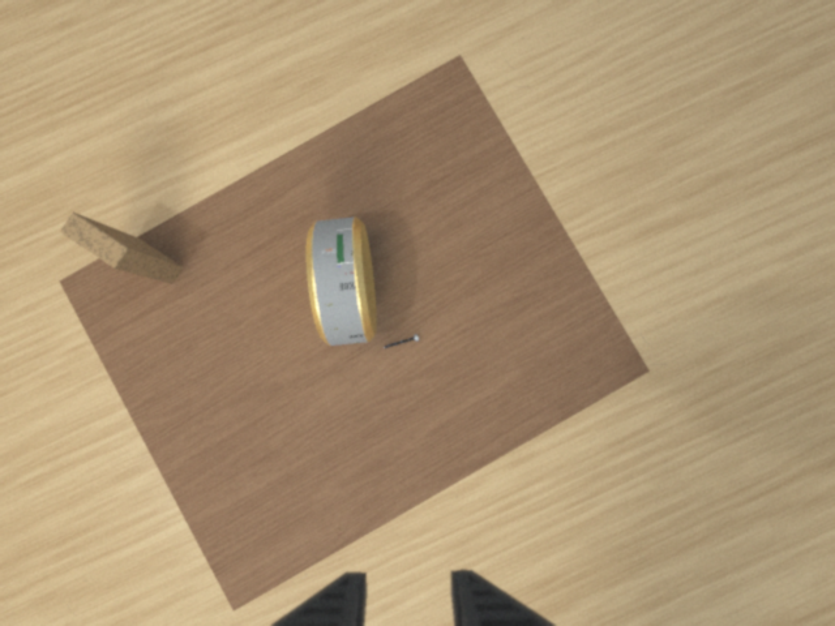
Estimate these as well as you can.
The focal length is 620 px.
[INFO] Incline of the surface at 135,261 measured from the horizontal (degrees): 90°
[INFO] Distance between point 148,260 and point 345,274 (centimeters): 14.0 centimeters
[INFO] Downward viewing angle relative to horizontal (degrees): 86°
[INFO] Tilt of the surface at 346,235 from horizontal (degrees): 36°
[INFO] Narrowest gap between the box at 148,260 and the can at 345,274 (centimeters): 10.8 centimeters
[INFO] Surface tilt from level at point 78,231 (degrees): 0°
